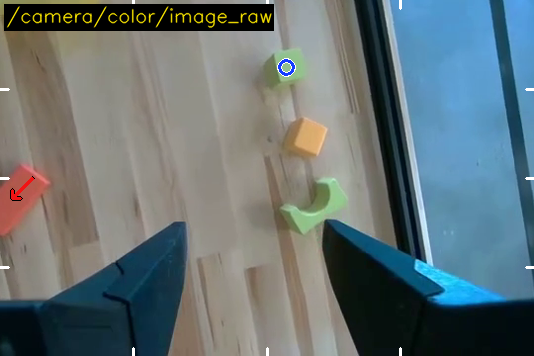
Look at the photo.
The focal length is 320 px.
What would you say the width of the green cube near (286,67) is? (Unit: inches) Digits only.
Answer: 1.6
